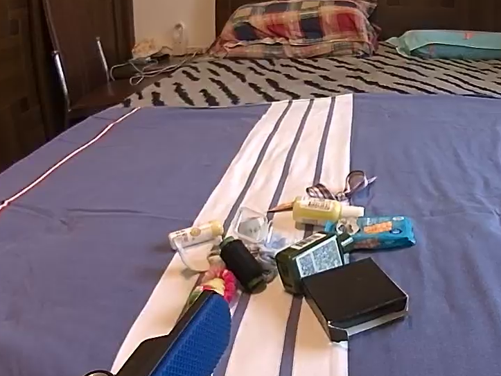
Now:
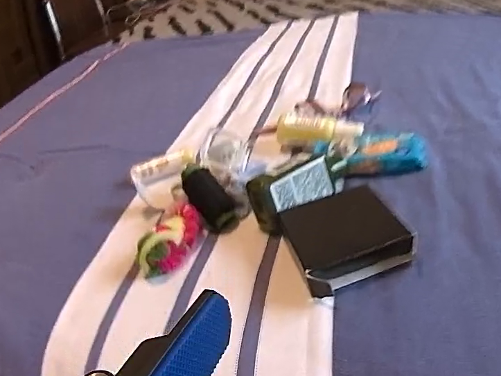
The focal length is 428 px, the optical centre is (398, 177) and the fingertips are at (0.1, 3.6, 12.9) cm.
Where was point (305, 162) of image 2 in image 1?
[322, 240]
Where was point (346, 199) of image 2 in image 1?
[353, 269]
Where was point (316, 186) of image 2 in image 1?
[329, 258]
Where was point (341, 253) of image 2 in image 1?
[352, 309]
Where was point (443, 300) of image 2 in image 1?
[427, 344]
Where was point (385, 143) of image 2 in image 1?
[382, 224]
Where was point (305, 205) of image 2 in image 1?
[321, 273]
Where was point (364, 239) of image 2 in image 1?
[369, 299]
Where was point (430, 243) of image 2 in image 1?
[418, 303]
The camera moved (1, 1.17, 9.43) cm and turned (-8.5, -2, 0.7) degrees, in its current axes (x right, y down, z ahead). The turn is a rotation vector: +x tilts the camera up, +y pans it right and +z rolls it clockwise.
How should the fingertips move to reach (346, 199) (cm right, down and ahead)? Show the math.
Match in image 1: (353, 269)
Lens distortion: small
With the camera's turn undone = (353, 269) rotated by (8.5, 2, -0.7) degrees = (370, 204)
Disparity in x = 370 − 346 = 24 px
Pixels from centre = 370 − 398 = -28 px
Depth = (focal length × move right − pixels from centre × move ahead) ÷ disparity = (428 × 1 − (-28) × 9.43) ÷ 24 = (428 − (-264.04)) ÷ 24 = 692.04 ÷ 24 = 28.8 cm
Right of the camera = (x − centre x) × depth ÷ focal length = (346 − 398) × 28.8 ÷ 428 = -3.5 cm
Down from the camera = (y − centre y) × depth ÷ focal length = (199 − 177) × 28.8 ÷ 428 = 1.5 cm
From the fingertips = (right, down, depth) − fingertips = (-3.5, 1.5, 28.8) − (0.1, 3.6, 12.9) = (-3.6, -2.1, 15.9) cm
Between the fingers? no
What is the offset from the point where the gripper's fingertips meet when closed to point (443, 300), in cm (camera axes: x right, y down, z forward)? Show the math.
Match in image 1: (427, 344)
Lens distortion: too large to triangulate
Estimated depth ≈ 24.5 cm
Right of the camera ≈ 2.6 cm
Down from the camera ≈ 7.3 cm
From the fingertips = (right, down, depth) − fingertips = (2.6, 7.3, 24.5) − (0.1, 3.6, 12.9) = (2.5, 3.7, 11.6) cm
Between the fingers? no
